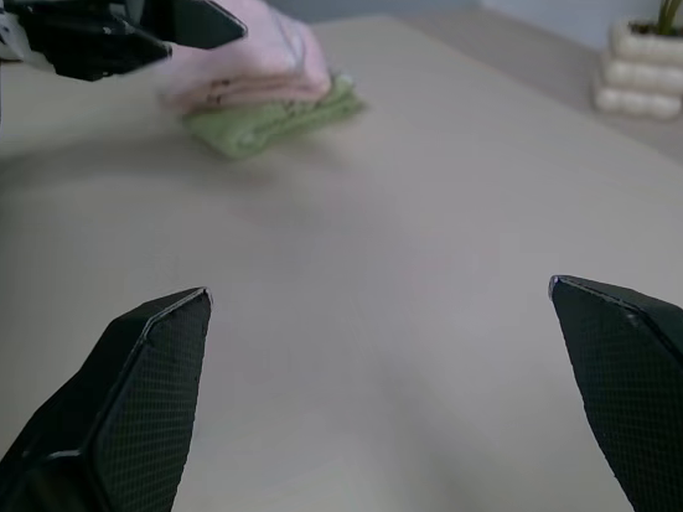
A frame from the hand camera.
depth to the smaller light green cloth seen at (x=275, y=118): 44.6 centimetres
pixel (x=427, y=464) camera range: 22.3 centimetres
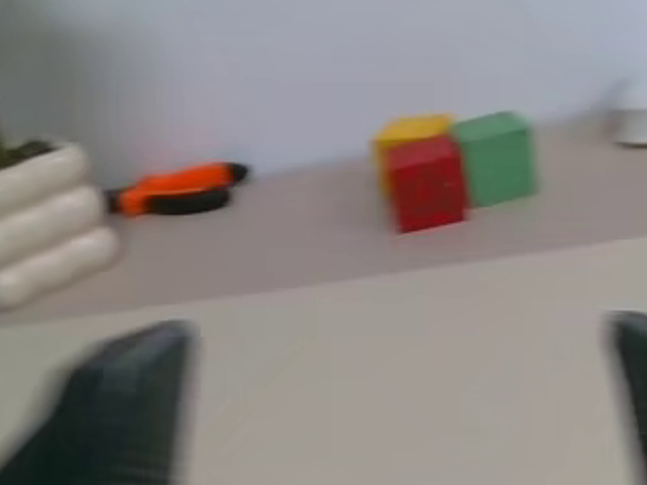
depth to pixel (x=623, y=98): 48.4 centimetres
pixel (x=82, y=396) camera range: 7.5 centimetres
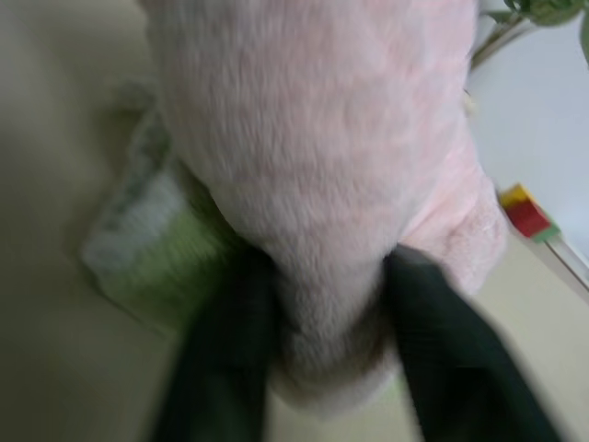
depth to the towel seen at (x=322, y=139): 5.9 centimetres
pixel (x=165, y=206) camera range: 8.1 centimetres
